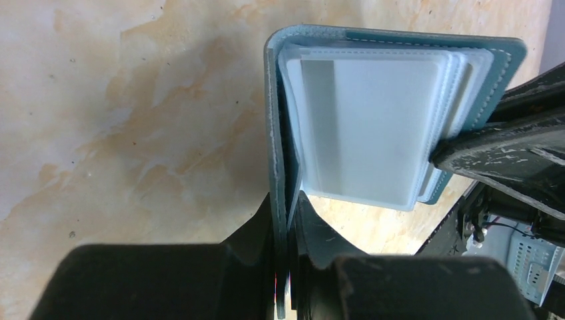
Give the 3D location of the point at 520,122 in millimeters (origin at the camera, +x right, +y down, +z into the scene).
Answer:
(95, -15, 116)

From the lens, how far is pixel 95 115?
0.351 feet

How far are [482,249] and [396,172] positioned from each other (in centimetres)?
55.2

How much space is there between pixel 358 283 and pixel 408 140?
0.325 feet

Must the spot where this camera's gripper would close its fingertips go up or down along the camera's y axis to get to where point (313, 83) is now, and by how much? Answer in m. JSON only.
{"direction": "up", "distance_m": 0.049}

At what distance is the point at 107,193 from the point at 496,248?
2.540 feet

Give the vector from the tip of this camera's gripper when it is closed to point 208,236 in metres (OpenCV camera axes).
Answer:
(-0.042, 0.021, 0.002)

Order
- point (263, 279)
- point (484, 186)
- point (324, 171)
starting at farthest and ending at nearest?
point (484, 186), point (324, 171), point (263, 279)

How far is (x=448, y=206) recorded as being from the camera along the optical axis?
0.39 m

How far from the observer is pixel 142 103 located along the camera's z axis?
11.6 cm

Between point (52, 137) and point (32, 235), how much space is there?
0.04 m

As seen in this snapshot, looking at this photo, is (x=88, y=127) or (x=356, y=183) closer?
(x=88, y=127)

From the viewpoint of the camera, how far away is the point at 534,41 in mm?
470

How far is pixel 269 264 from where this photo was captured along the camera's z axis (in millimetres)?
87

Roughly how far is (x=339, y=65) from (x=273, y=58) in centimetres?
2.4

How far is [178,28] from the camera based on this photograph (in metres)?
0.12

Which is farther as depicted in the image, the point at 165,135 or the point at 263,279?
the point at 165,135

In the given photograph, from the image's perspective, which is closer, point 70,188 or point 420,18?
point 70,188

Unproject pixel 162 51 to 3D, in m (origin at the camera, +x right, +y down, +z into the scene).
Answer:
(-0.051, -0.044, 0.117)

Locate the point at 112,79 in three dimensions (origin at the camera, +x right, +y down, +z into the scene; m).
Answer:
(-0.066, -0.030, 0.108)

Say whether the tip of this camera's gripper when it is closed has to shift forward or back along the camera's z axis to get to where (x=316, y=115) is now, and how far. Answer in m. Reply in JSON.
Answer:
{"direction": "back", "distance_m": 0.028}

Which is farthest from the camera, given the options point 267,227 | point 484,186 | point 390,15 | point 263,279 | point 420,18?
point 484,186

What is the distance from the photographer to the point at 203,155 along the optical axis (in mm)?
139

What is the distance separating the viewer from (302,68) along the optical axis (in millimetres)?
108

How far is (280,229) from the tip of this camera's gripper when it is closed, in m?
0.05

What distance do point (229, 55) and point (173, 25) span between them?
27 millimetres

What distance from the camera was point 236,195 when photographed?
0.515ft
